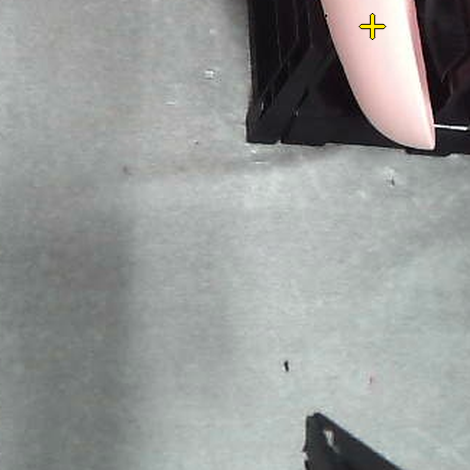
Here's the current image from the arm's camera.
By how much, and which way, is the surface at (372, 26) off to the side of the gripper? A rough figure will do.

7 centimeters right

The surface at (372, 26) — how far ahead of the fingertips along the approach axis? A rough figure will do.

13 centimeters

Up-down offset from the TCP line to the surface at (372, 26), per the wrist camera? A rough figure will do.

7 centimeters up

